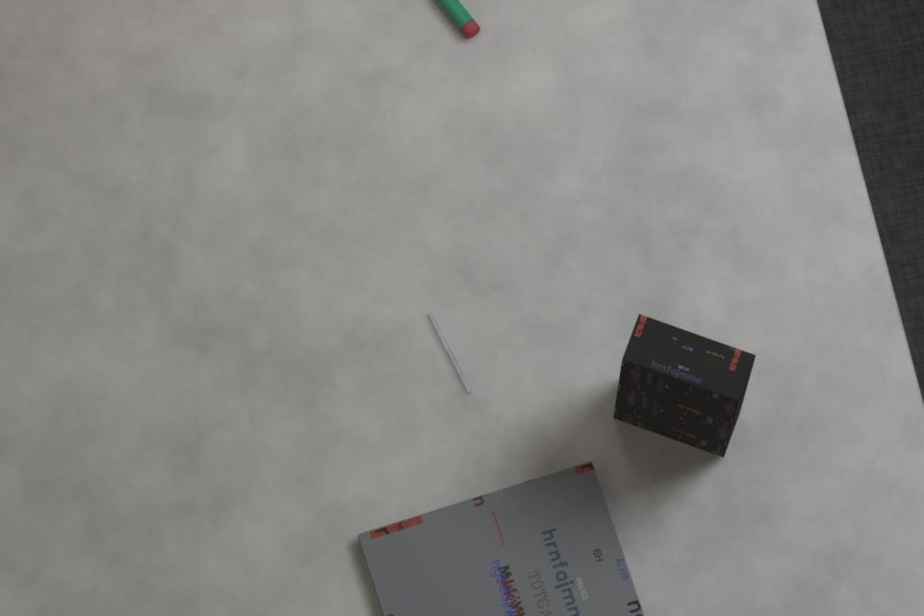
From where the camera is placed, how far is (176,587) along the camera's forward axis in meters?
3.152

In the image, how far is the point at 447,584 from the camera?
10.300ft

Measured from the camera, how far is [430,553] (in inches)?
123.87

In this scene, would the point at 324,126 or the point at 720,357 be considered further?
the point at 324,126

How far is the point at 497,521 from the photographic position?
124.15 inches

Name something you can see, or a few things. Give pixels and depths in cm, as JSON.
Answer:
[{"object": "box", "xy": [681, 385], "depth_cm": 301.9}]

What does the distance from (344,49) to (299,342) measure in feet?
0.841

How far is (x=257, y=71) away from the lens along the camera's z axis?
3.271 m

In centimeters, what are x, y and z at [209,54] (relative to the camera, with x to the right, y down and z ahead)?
(-21.1, -21.2, 327.5)

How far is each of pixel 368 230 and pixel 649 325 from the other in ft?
1.044

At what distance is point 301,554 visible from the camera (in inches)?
124.39

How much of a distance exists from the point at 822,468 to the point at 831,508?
0.034 metres

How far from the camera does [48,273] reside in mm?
3224

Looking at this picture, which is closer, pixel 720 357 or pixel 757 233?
pixel 720 357

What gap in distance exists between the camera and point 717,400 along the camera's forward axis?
3024 mm

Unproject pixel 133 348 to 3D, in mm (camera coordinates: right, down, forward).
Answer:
(-269, 34, 3206)

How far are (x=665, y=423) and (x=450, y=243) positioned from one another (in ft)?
0.793
